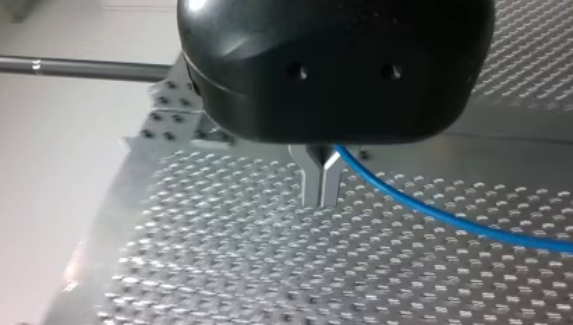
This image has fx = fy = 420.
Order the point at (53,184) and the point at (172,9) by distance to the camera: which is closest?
the point at (53,184)
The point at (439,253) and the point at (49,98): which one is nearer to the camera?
the point at (439,253)
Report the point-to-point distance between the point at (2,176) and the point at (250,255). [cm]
around 140 cm
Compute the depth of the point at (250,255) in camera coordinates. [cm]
around 42 cm
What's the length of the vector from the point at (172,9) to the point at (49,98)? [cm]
around 64 cm
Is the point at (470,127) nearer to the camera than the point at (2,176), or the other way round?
the point at (470,127)
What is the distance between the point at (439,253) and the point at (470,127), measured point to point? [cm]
around 17 cm
